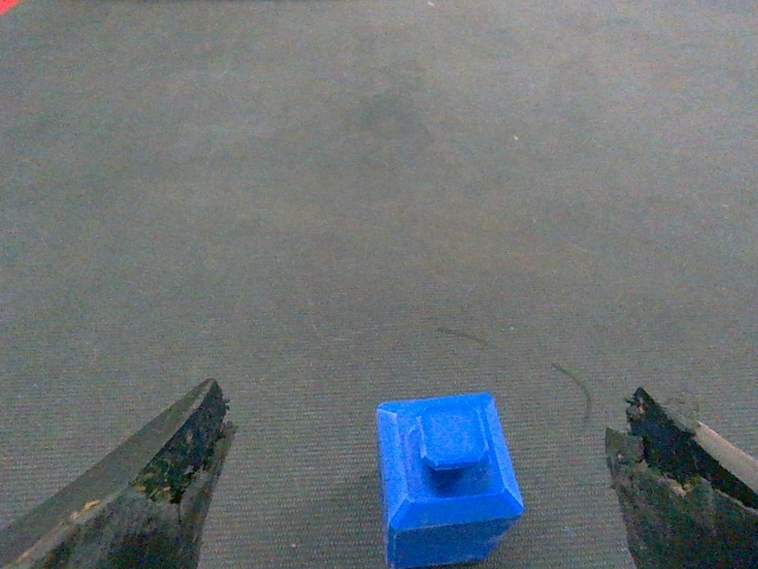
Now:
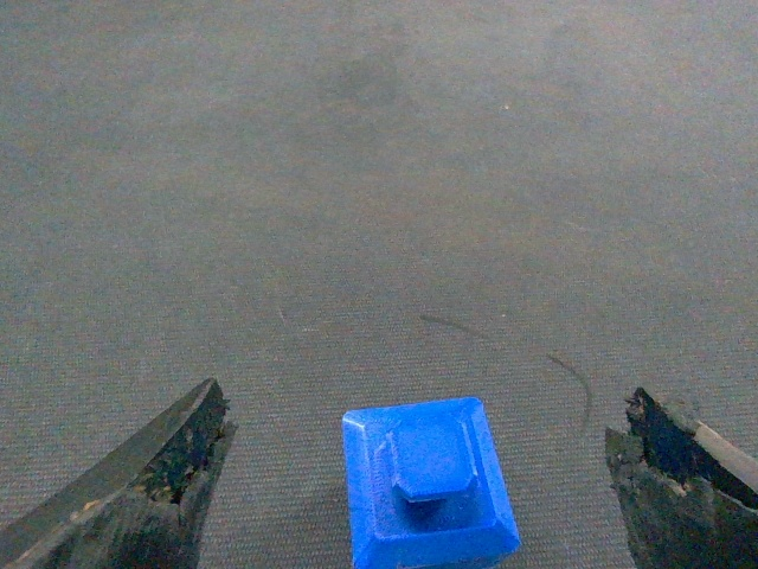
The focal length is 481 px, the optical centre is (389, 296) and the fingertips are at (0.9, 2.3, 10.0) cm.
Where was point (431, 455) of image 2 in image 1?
[452, 434]
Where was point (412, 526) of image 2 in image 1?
[436, 492]
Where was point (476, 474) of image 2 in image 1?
[488, 449]
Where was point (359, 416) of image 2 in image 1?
[391, 406]
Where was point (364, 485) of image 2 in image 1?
[397, 460]
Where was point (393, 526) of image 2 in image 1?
[421, 492]
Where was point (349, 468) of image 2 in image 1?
[383, 449]
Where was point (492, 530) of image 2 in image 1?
[501, 497]
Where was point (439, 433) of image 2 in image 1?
[459, 417]
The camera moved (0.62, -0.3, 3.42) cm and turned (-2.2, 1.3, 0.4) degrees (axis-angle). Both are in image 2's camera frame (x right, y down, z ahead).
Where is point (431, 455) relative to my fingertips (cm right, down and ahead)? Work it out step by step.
Same point in image 1: (452, 434)
Lens distortion: small
Corrected for the turn = (452, 434) rotated by (2.2, -1.3, -0.4) degrees = (441, 413)
Parallax in y = 413 − 455 = -42 px
Pixels from centre = 413 − 296 = 117 px
Depth = (focal length × move down − pixels from centre × move ahead) ÷ parallax = (481 × (-0.3) − 117 × 3.42) ÷ (-42) = (-144.3 − 400.14) ÷ (-42) = -544.44 ÷ (-42) = 13.0 cm
Right of the camera = (x − centre x) × depth ÷ focal length = (431 − 389) × 13.0 ÷ 481 = 1.1 cm
Down from the camera = (y − centre y) × depth ÷ focal length = (455 − 296) × 13.0 ÷ 481 = 4.3 cm
From the fingertips = (right, down, depth) − fingertips = (1.1, 4.3, 13.0) − (0.9, 2.3, 10.0) = (0.2, 2.0, 3.0) cm
Is that point where the fingertips would close? no
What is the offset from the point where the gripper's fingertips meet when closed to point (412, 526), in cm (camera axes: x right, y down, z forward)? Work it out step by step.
Same point in image 1: (436, 492)
Lens distortion: small
Corrected for the turn = (436, 492) rotated by (2.2, -1.3, -0.4) degrees = (426, 470)
Parallax in y = 470 − 526 = -56 px
Pixels from centre = 470 − 296 = 174 px
Depth = (focal length × move down − pixels from centre × move ahead) ÷ parallax = (481 × (-0.3) − 174 × 3.42) ÷ (-56) = (-144.3 − 595.08) ÷ (-56) = -739.38 ÷ (-56) = 13.2 cm
Right of the camera = (x − centre x) × depth ÷ focal length = (412 − 389) × 13.2 ÷ 481 = 0.6 cm
Down from the camera = (y − centre y) × depth ÷ focal length = (526 − 296) × 13.2 ÷ 481 = 6.3 cm
From the fingertips = (right, down, depth) − fingertips = (0.6, 6.3, 13.2) − (0.9, 2.3, 10.0) = (-0.3, 4.0, 3.2) cm
Is that point where the fingertips would close? no
